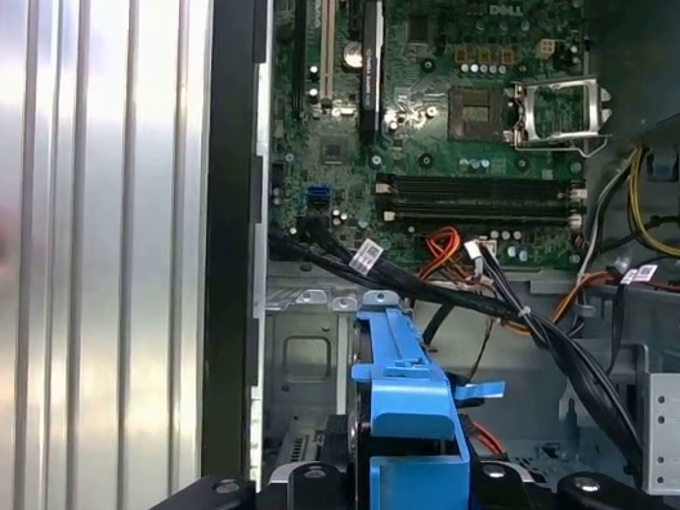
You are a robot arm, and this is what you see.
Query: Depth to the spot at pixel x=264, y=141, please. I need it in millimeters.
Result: 243 millimeters
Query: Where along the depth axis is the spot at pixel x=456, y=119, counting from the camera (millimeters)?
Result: 391 millimeters
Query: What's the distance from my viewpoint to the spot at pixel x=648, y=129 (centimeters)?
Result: 32.2 centimeters
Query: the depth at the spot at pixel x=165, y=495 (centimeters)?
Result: 41.4 centimeters
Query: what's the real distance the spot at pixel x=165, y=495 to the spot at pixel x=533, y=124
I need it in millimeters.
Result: 410 millimeters
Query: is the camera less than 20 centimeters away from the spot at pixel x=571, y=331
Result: no
